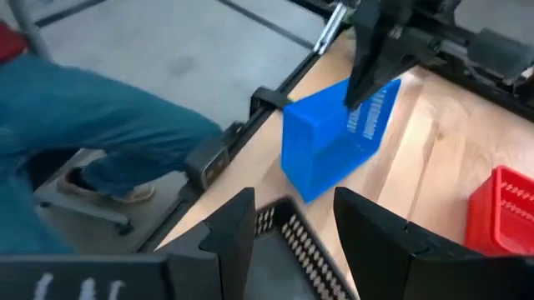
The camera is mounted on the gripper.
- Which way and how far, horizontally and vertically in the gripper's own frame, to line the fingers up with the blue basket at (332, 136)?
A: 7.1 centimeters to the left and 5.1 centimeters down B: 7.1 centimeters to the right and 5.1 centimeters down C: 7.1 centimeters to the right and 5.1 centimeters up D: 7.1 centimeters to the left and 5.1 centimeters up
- B
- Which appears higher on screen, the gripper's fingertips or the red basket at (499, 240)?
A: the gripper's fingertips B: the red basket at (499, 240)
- A
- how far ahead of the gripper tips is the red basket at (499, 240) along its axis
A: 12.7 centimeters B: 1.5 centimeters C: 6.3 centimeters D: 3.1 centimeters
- A
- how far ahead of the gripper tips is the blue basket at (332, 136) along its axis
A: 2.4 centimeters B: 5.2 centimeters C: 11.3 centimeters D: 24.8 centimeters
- D
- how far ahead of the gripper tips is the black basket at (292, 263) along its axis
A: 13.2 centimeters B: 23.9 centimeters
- A
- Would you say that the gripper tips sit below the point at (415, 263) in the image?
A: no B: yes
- A
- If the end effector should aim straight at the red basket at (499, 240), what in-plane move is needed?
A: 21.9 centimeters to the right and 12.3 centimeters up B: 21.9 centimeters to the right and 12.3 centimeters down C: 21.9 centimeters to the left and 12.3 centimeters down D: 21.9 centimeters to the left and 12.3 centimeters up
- B
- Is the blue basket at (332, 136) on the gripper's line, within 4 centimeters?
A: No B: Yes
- A
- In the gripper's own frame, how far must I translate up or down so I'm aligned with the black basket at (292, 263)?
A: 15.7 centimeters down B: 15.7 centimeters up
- A
